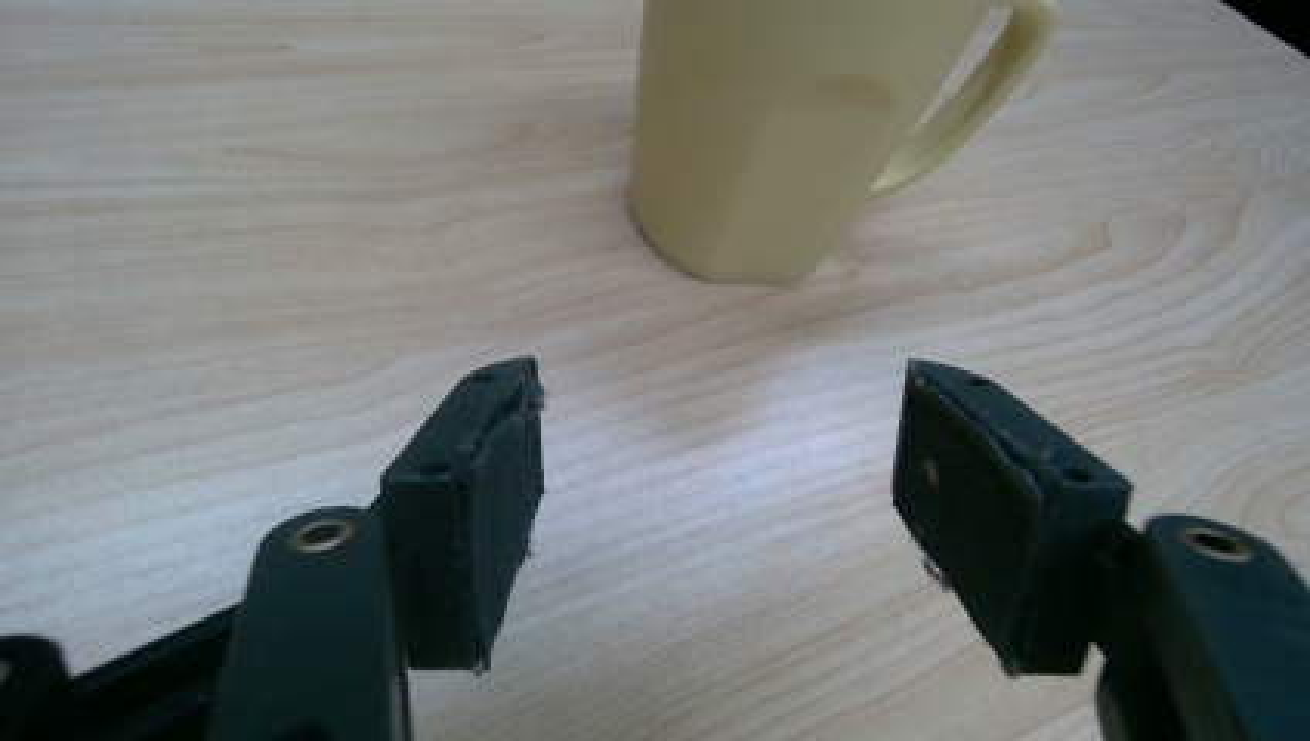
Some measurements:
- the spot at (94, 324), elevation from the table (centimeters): 0.0
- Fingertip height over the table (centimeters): 6.2
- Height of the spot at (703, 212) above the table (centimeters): 2.7
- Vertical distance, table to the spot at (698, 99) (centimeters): 6.0
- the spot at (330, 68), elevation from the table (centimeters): 0.0
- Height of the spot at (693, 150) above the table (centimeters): 4.5
